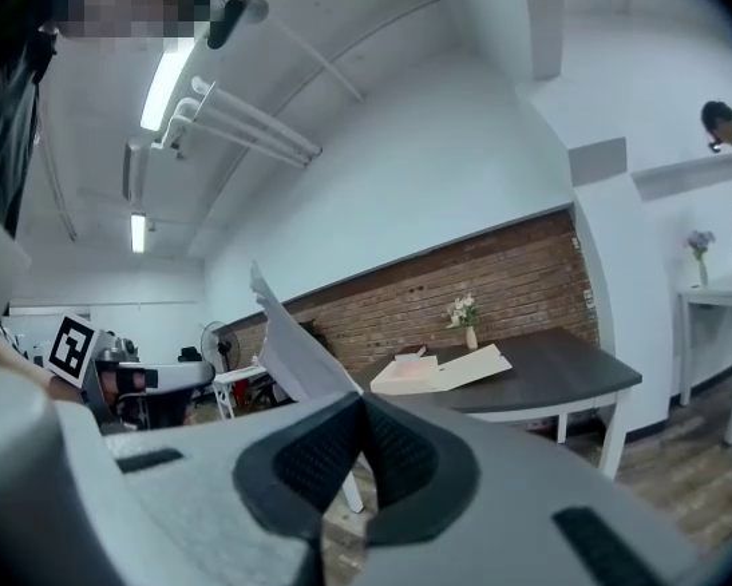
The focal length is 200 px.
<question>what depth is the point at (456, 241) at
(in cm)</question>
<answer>117.8 centimetres</answer>
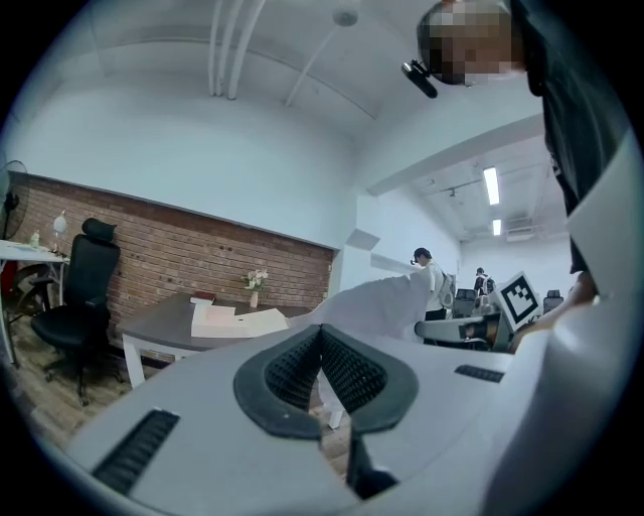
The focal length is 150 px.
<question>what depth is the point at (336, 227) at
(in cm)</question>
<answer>164.8 centimetres</answer>
